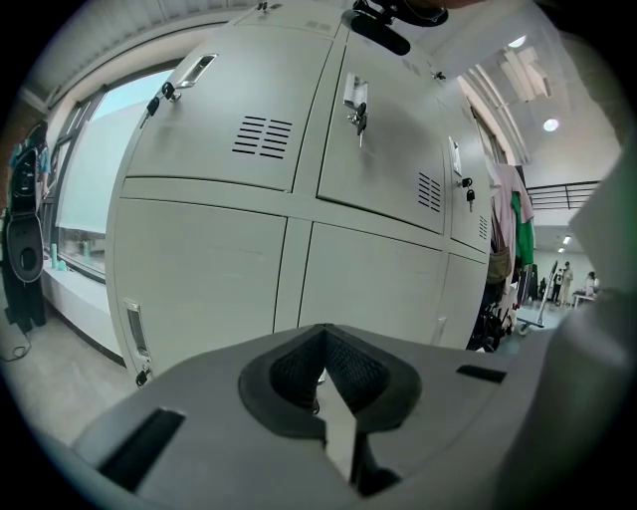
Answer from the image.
The doors seen at (205, 284) is less than 6cm from camera, true?
A: Yes
B: No
B
I'm checking: the surface at (304, 270) further than 15cm from the camera?
A: Yes
B: No
A
between the surface at (386, 127) and the surface at (242, 314) which is further from camera
A: the surface at (242, 314)
B: the surface at (386, 127)
B
How far does the surface at (351, 159) lie from the point of view of this shot?
A: 9.6cm
B: 18.7cm
B
Looking at this photo, what's the depth of the surface at (264, 255)?
A: 16.9cm
B: 27.6cm
A
